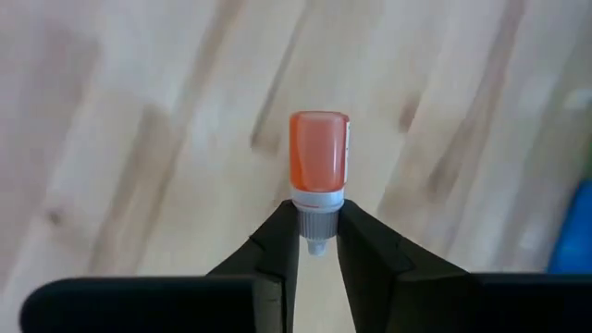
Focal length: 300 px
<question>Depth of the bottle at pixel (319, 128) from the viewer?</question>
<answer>around 9.2 cm</answer>
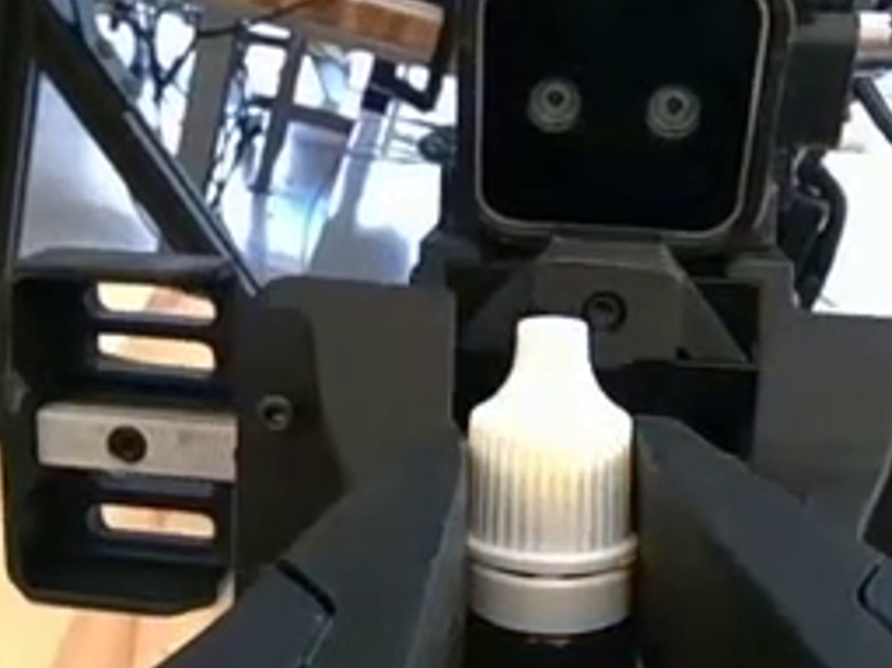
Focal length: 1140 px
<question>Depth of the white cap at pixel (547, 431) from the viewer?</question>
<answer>around 9.5 cm</answer>
